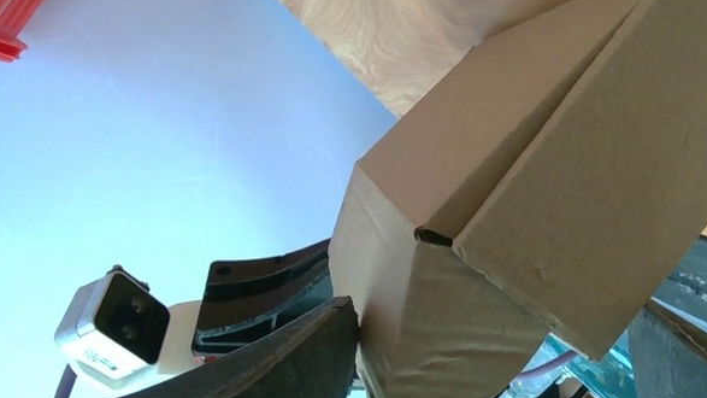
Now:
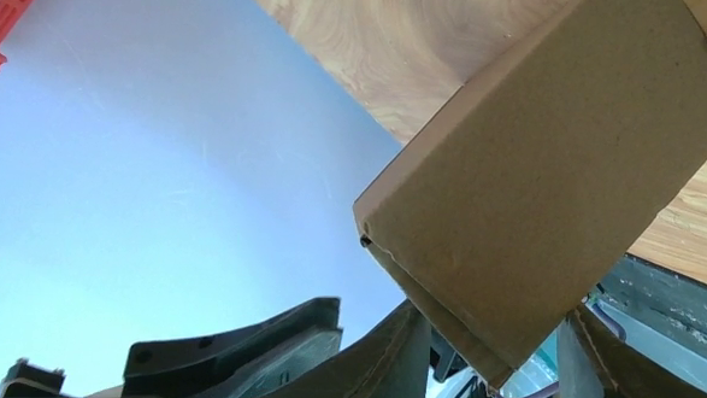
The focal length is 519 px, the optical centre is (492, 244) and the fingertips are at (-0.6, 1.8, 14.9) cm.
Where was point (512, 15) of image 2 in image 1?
out of view
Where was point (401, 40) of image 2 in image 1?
[413, 9]
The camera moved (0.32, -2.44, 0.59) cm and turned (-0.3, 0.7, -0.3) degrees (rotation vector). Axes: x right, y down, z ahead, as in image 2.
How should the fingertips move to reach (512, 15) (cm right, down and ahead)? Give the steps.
In image 1: out of view, so can't triangulate
Estimated depth ≈ 18.6 cm
Right of the camera = (x − centre x) × depth ÷ focal length = (512 − 492) × 18.6 ÷ 519 = 0.7 cm
Down from the camera = (y − centre y) × depth ÷ focal length = (15 − 244) × 18.6 ÷ 519 = -8.2 cm
From the fingertips = (right, down, depth) − fingertips = (0.7, -8.2, 18.6) − (-0.6, 1.8, 14.9) = (1.3, -10.0, 3.7) cm
Between the fingers? no
